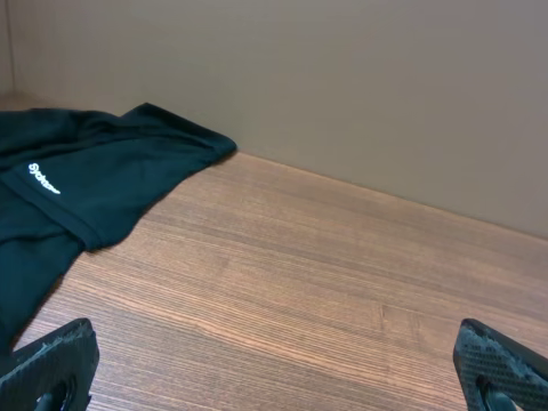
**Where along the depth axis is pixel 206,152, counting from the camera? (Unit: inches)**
22.2 inches.

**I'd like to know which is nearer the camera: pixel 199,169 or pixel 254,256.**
Pixel 254,256.

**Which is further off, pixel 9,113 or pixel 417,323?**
Pixel 9,113.

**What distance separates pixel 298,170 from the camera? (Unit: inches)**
24.1 inches.

